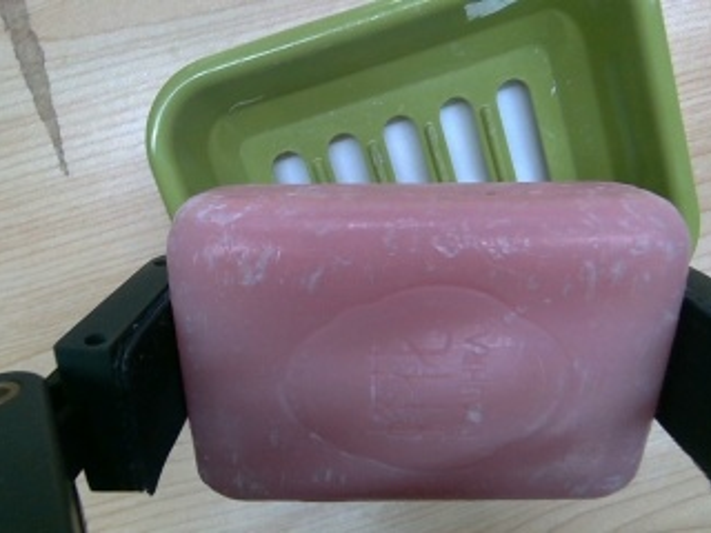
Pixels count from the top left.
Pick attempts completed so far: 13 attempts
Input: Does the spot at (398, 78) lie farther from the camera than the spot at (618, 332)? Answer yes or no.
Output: Yes
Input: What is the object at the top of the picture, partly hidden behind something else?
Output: It is a green soap dish with slots in its base.
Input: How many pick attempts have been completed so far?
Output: 13 attempts
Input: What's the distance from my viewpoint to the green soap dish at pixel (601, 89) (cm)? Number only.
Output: 13.4
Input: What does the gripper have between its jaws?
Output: A pink bar of soap
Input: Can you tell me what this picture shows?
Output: A black gripper holds a pink bar of soap in front of a green slotted soap dish on a light wood-grain surface.
